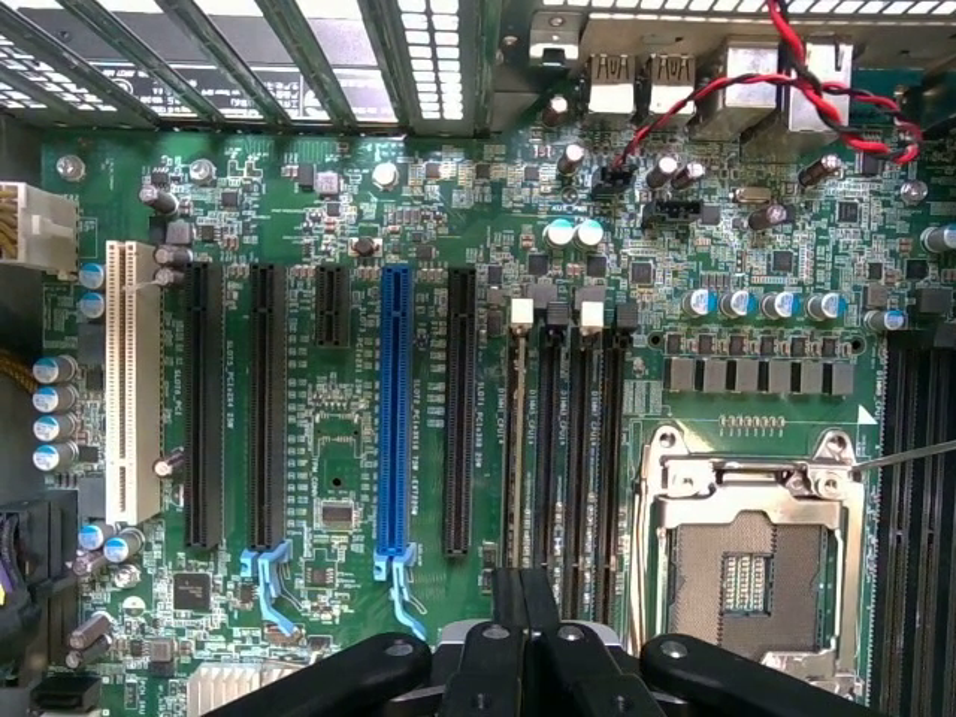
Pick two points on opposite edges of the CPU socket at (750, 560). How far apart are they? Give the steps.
True span ≈ 7.7 cm
Edges: (632, 557), (859, 563)
Span in the image = √((859 − 632)² + (563 − 557)²) = 227 px
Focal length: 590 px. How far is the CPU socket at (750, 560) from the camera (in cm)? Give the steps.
Distance = focal length × true span ÷ span in the image = 590 × 7.7 ÷ 227 = 20.0 cm
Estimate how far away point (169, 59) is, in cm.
18.8
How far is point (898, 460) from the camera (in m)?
0.171
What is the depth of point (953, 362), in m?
0.191
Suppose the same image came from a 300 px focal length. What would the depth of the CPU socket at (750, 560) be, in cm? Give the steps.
Distance = focal length × true span ÷ span in the image = 300 × 7.7 ÷ 227 = 10.2 cm
